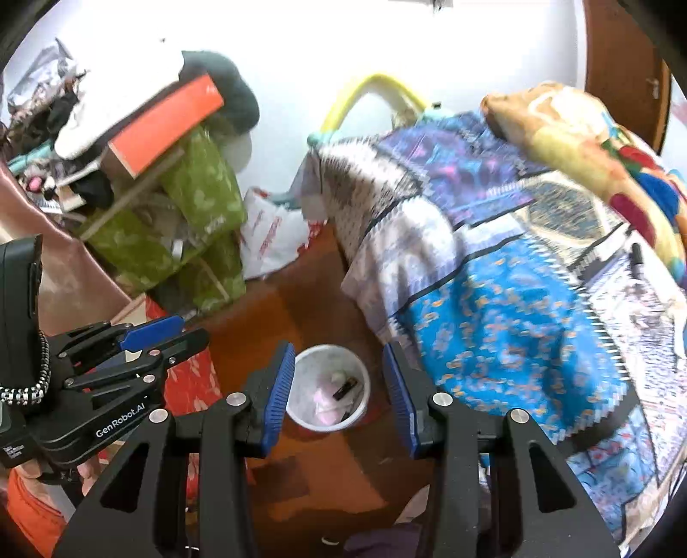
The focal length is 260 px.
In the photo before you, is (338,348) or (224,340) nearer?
(338,348)

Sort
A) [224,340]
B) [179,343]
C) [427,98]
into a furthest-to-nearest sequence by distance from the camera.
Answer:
1. [427,98]
2. [224,340]
3. [179,343]

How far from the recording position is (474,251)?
0.919 feet

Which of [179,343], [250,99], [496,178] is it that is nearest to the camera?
[179,343]

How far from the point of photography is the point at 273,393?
0.262 ft

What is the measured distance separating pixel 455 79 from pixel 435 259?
52.48 inches

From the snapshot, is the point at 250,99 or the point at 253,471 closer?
the point at 253,471

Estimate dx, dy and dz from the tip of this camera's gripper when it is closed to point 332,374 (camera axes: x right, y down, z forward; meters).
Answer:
(-0.007, 0.201, 0.539)

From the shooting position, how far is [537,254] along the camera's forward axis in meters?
0.26

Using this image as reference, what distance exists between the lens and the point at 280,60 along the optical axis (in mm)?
694

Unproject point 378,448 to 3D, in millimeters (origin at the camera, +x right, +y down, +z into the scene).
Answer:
(106, 409, 562)

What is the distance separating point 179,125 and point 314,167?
297 millimetres

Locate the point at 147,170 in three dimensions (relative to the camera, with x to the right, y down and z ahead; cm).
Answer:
(-39.9, -24.1, 41.9)

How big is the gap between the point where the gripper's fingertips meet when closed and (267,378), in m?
0.05

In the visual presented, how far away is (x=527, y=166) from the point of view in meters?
0.35

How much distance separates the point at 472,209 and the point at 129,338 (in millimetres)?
406

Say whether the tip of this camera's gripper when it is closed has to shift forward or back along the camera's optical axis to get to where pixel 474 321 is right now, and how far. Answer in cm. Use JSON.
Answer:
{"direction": "forward", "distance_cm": 13.3}

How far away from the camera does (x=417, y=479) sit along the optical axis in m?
0.49

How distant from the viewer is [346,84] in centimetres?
84.1

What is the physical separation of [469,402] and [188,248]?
70.8cm

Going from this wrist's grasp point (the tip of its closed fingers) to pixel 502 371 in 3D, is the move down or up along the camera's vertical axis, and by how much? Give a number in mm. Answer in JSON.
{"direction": "down", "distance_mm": 61}

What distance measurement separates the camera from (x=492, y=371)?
24.7 centimetres

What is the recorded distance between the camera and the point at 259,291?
0.94 metres

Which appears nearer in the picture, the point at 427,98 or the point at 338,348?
the point at 338,348

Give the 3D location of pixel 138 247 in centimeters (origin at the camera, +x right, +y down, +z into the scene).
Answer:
(-49.8, -9.3, 53.4)

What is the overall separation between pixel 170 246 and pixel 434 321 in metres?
0.64

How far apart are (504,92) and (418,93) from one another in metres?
0.81
